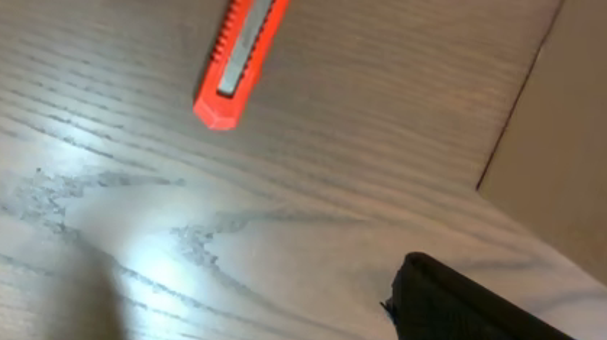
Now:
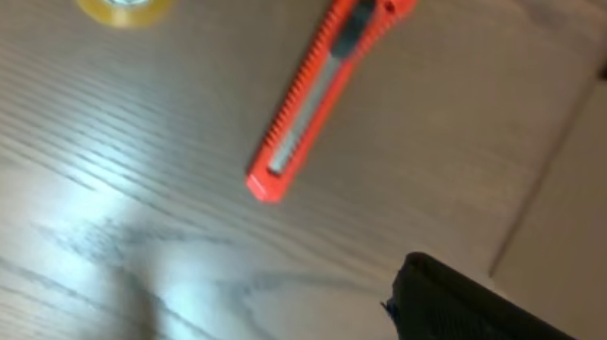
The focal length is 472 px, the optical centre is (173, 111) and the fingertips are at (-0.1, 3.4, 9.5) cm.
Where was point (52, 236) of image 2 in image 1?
out of view
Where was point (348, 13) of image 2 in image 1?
out of view
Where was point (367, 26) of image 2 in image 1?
out of view
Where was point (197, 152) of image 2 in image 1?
[134, 79]
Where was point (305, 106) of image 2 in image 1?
[254, 10]
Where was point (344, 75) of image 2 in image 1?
out of view
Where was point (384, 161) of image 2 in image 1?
[352, 70]
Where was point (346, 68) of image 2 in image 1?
out of view
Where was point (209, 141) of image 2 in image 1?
[146, 64]
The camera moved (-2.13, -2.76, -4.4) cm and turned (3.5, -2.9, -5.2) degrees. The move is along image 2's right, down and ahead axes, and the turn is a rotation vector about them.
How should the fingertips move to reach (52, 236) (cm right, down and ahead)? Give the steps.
Same point in image 1: out of view, so can't triangulate
Depth by eye ≈ 29.9 cm
Right of the camera = (x - centre x) * depth / focal length = (52 - 173) * 29.9 / 472 = -7.7 cm
Down from the camera = (y - centre y) * depth / focal length = (236 - 111) * 29.9 / 472 = 7.9 cm
Offset = (right, down, depth) - fingertips = (-7.7, 7.9, 29.9) - (-0.1, 3.4, 9.5) = (-7.6, 4.5, 20.4) cm
Would the fingertips close on that exact spot? no
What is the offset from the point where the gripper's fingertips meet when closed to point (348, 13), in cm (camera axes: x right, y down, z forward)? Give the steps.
Same point in image 1: out of view, so can't triangulate
Depth by eye ≈ 25.1 cm
Right of the camera = (x - centre x) * depth / focal length = (348 - 173) * 25.1 / 472 = 9.3 cm
Down from the camera = (y - centre y) * depth / focal length = (13 - 111) * 25.1 / 472 = -5.2 cm
Offset = (right, down, depth) - fingertips = (9.3, -5.2, 25.1) - (-0.1, 3.4, 9.5) = (9.4, -8.6, 15.6) cm
Would the fingertips close on that exact spot? no
